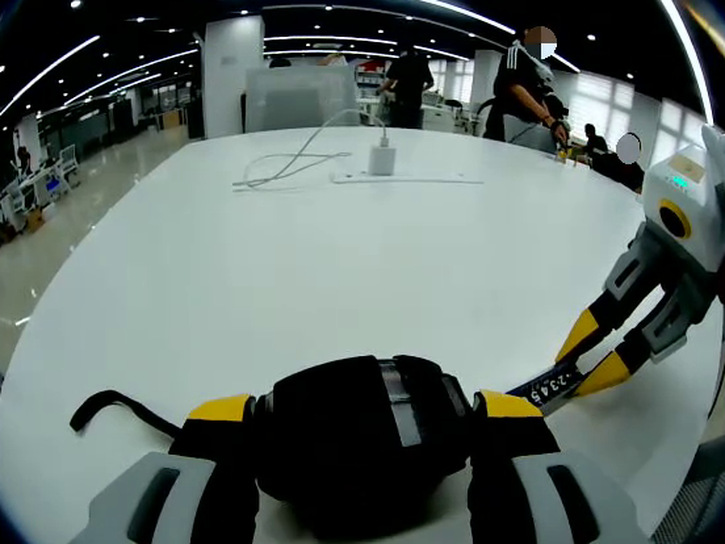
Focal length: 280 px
The spot at pixel [497, 145] or the spot at pixel [395, 415], which one's closer? Tell me briefly.
Answer: the spot at pixel [395, 415]
Estimate the distance from the camera to the spot at pixel [401, 394]. I need it in inches. Tell me briefly.
Answer: 3.1 in or so.
What's the depth of the spot at pixel [290, 243] in this frame (inches)? Answer in a sentence.
Answer: The spot at pixel [290, 243] sits about 11.4 in away.
distance camera the spot at pixel [526, 406]
I need it in inches. Answer in a sentence.
Answer: That's 3.2 in.
